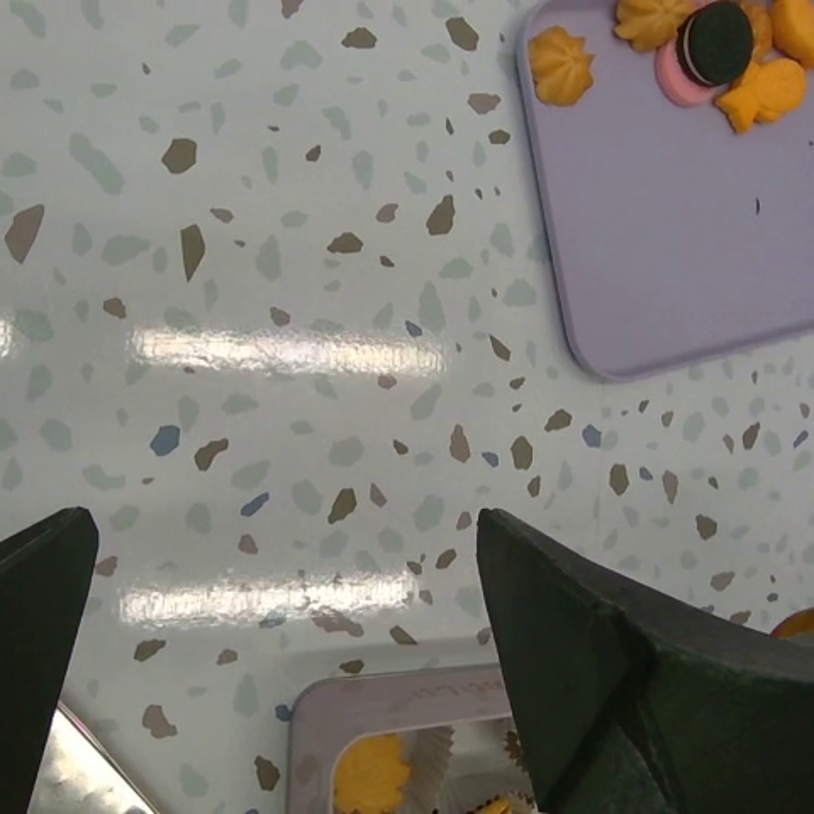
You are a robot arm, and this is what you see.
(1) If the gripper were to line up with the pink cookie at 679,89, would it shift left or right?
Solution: Right.
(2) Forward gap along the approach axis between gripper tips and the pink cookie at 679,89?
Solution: 325 millimeters.
